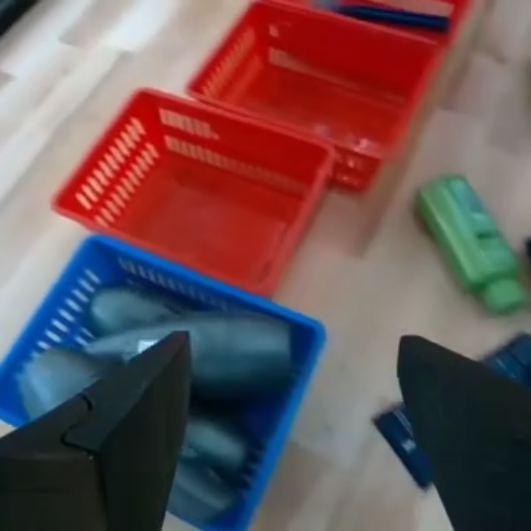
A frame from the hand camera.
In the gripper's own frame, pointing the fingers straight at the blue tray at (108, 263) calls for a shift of 0.100 m to the left and 0.042 m down.
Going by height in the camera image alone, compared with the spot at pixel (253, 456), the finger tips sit higher.
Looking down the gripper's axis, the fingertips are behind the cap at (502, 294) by 0.179 m.
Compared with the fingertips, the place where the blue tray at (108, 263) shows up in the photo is higher.
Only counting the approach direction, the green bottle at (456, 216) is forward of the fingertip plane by 0.214 m.
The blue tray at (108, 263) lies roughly 0.214 m from the fingertips.
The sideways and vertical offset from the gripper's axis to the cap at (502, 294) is 0.146 m to the right and 0.060 m down.
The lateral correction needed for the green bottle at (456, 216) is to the right.
